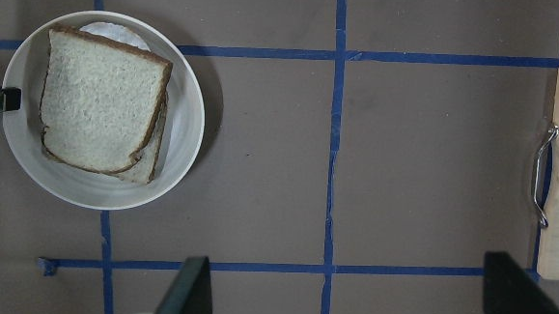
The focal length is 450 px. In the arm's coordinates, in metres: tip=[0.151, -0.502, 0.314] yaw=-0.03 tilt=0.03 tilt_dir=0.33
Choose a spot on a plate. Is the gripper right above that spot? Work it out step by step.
Plate: pixel (89, 189)
Going straight down, the gripper lands at: (314, 126)
Gap right in the picture ≈ -0.237 m
Gap up in the picture ≈ -0.060 m
Picture right, in the arm's axes = (cos(yaw), sin(yaw)) = (cos(-0.03), sin(-0.03)) = (1.000, -0.030)
Picture up, in the arm's axes = (-sin(yaw), cos(yaw)) = (0.030, 1.000)
Move = gap right × picture right + gap up × picture up = -0.237 × (1.000, -0.030) + (-0.060) × (0.030, 1.000) = (-0.239, -0.053) m
Target = tip + move = (0.151, -0.502) + (-0.239, -0.053) = (-0.088, -0.555) m
Distance to move = √((-0.239)² + (-0.053)²) = 0.245 m
Lined up (within 0.02 m)? 0.245 ≥ 0.02, so no
